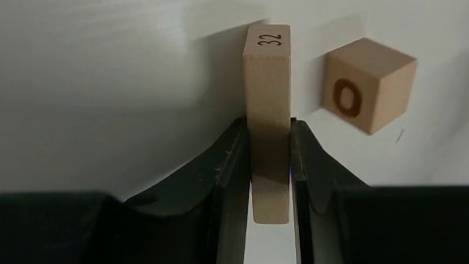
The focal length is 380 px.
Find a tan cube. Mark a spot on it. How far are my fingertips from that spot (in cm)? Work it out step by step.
Where the fingertips would meet: pixel (269, 127), depth ≈ 14.9 cm
Tan cube: pixel (368, 74), depth ≈ 15.9 cm
Ahead = object depth - fingertip depth = 15.9 - 14.9 = 1.0 cm
Right of the fingertips ≈ 4.1 cm
Down from the fingertips ≈ -2.1 cm
Total distance = sqrt(ahead^2 + right^2 + down^2) = sqrt(1.0^2 + 4.1^2 + (-2.1)^2) = 4.7 cm
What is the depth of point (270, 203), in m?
0.14
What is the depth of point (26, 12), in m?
0.09
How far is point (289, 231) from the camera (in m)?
0.21
